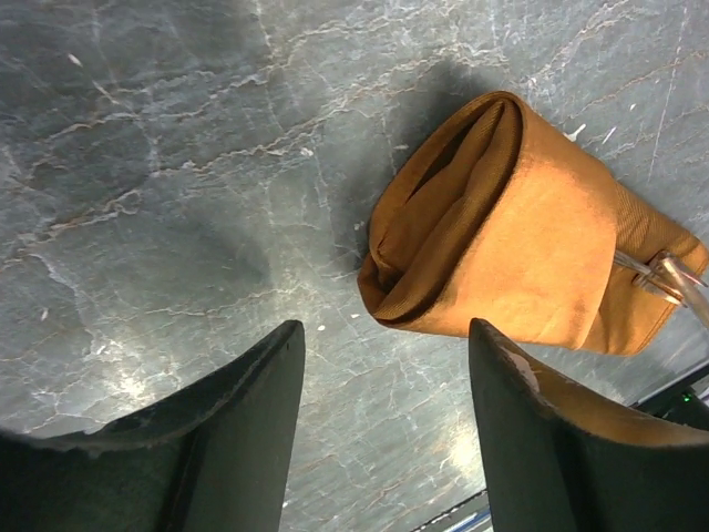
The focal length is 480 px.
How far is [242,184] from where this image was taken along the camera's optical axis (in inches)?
5.05

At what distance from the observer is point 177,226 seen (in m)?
0.128

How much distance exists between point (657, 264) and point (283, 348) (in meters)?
0.225

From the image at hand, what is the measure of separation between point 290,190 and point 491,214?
0.186ft

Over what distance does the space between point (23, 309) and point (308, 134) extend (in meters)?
0.083

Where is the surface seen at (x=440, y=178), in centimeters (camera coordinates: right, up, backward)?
(2.6, 2.6, -14.3)

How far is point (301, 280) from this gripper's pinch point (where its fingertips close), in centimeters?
3.2

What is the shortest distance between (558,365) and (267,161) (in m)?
0.267

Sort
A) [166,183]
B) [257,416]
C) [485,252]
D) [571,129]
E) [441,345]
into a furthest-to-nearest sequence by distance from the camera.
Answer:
1. [441,345]
2. [571,129]
3. [485,252]
4. [166,183]
5. [257,416]

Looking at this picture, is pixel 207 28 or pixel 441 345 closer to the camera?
pixel 207 28

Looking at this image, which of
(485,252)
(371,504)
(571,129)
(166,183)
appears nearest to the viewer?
(166,183)

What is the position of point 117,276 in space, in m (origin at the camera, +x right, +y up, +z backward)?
(-0.061, -0.003, -0.129)

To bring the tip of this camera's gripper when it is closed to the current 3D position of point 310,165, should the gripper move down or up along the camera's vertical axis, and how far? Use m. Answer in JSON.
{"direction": "up", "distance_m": 0.047}

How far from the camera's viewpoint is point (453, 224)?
0.445 ft

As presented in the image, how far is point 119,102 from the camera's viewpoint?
0.340 feet

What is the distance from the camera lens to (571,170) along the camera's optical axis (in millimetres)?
147

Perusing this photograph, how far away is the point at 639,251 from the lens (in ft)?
0.774

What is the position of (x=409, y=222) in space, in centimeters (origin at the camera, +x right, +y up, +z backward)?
(1.7, 1.4, -14.9)

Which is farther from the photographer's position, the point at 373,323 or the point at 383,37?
the point at 373,323

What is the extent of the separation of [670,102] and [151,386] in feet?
0.742

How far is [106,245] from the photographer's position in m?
0.122

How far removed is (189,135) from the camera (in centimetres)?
11.4

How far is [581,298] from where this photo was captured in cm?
20.3

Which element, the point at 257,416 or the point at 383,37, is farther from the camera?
the point at 383,37

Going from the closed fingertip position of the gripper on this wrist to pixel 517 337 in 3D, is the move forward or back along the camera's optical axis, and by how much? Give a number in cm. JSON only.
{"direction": "forward", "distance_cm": 4.6}

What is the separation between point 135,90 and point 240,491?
83 millimetres

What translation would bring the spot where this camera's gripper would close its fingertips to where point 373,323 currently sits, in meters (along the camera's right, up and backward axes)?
(-0.002, -0.004, -0.043)
